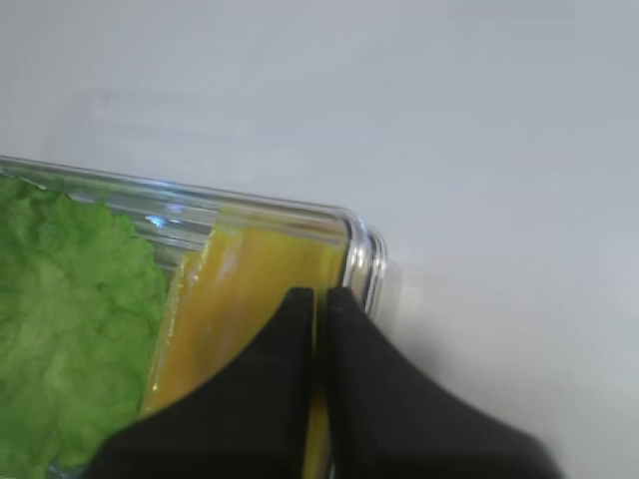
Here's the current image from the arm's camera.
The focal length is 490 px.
Query: Has the spot at (578, 266) got more than 5.4 inches of space between it and the camera? Write 1 for yes and 0 for no.
Result: 1
Query: Has the spot at (384, 129) got more than 4 inches of space between it and the camera? Write 1 for yes and 0 for no.
Result: 1
Query: Has the spot at (346, 163) got more than 10 inches of space between it and the camera? Write 1 for yes and 0 for no.
Result: 0
Query: Has the spot at (485, 251) got more than 10 inches of space between it and the camera? Write 1 for yes and 0 for no.
Result: 0
Query: Has the spot at (19, 56) got more than 30 inches of space between it and the camera? Write 1 for yes and 0 for no.
Result: 0
Query: Has the spot at (503, 327) got more than 5.3 inches of space between it and the camera? Write 1 for yes and 0 for no.
Result: 1
Query: the depth at the spot at (558, 114) in inches? Number only.
Result: 7.4
Query: what's the real distance the spot at (578, 266) to the spot at (384, 129)
Answer in inches. Number only.
Result: 3.7
